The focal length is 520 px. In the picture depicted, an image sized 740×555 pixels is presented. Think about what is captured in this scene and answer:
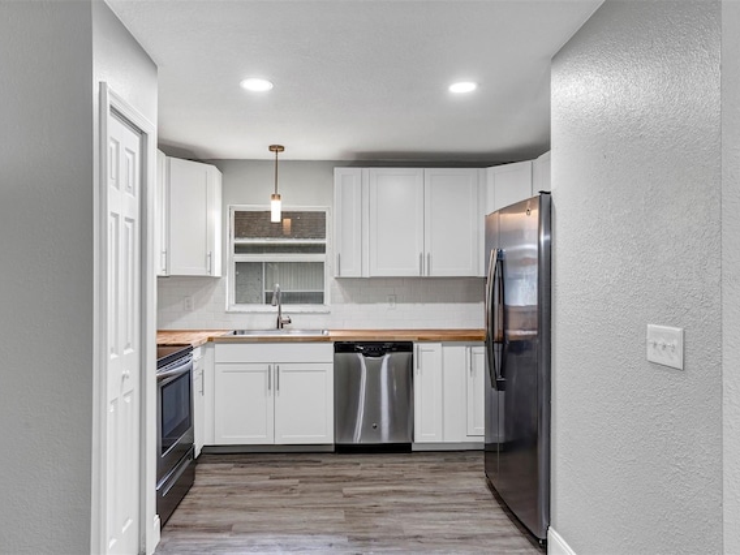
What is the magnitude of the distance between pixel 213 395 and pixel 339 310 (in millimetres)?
1311

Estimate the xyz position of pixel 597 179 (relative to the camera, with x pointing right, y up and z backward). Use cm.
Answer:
(88, 38, -205)

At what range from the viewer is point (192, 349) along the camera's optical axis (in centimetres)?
335

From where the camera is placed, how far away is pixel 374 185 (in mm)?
4320

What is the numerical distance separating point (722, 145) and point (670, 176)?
0.23m

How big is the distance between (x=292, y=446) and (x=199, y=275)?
154cm

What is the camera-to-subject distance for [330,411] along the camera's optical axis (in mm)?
3956

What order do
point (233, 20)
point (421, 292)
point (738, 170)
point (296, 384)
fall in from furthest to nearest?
point (421, 292), point (296, 384), point (233, 20), point (738, 170)

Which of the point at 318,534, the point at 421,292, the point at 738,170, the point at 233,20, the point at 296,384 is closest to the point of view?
the point at 738,170

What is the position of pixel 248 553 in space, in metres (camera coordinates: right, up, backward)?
(-0.59, -1.33, -2.49)

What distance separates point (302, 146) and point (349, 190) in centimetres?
53

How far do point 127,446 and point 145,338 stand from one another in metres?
0.47

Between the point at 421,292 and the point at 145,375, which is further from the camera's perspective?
the point at 421,292

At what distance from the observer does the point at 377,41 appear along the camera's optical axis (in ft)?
7.54

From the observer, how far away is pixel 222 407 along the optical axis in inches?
153

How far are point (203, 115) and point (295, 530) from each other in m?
2.51

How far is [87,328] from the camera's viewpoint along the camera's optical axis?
1812mm

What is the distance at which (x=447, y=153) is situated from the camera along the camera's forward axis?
4354mm

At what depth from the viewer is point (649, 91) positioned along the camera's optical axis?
170 cm

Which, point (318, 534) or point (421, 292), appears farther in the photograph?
point (421, 292)

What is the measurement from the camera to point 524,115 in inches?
132

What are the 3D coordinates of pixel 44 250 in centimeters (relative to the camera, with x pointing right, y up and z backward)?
(-116, 10, -182)

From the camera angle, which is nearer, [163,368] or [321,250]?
[163,368]
